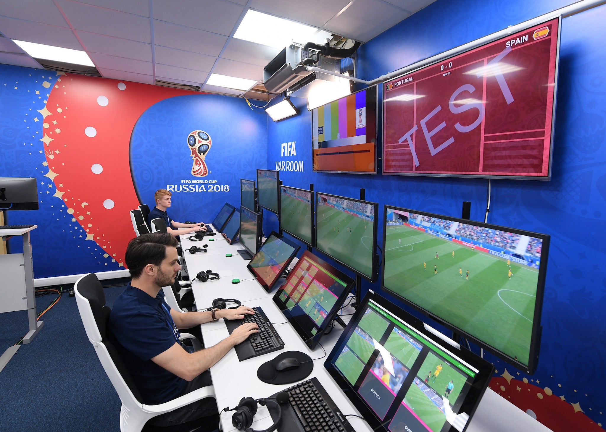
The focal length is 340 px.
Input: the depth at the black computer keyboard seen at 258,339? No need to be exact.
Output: 160 cm
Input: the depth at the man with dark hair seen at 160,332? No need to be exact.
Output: 141 cm
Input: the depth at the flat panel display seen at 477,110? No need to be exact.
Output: 152 cm
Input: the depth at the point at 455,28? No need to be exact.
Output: 171 cm
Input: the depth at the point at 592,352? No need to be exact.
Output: 125 cm
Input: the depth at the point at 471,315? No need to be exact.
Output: 114 cm
